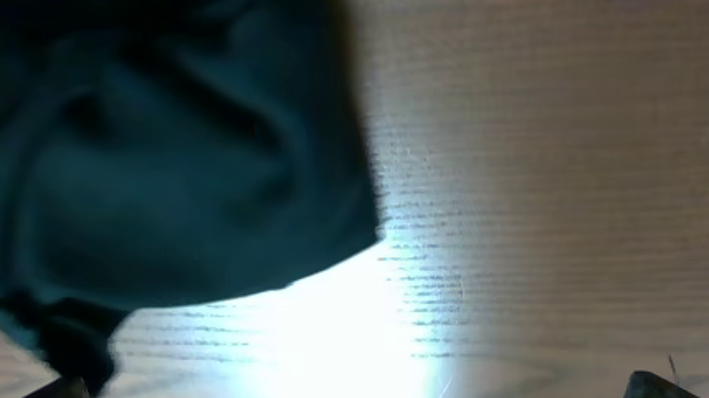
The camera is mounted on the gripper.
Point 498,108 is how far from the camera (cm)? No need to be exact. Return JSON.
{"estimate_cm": 22}
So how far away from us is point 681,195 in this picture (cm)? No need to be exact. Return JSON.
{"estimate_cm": 23}
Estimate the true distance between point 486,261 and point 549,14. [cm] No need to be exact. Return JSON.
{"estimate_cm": 11}
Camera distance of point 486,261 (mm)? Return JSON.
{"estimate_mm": 249}
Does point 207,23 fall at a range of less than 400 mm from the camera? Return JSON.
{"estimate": true}
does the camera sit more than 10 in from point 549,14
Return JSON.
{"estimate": false}
